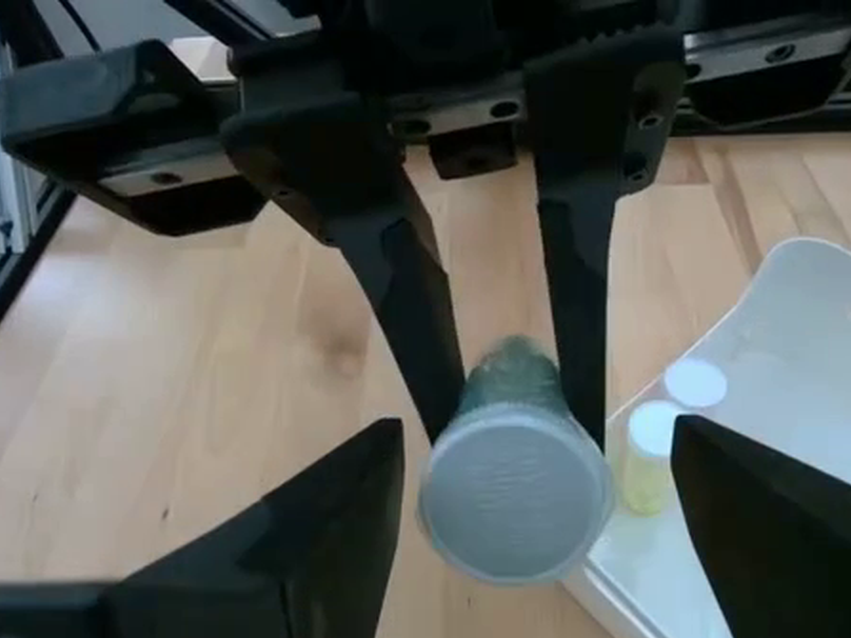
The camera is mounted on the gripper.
Which has the lower depth value, the white cap @ <513, 490> or the yellow-green bottle @ <648, 467>? Tell me briefly. The white cap is closer to the camera.
Tell me how wide the white cap @ <513, 490> is. Tell me briefly. About 2.8 cm.
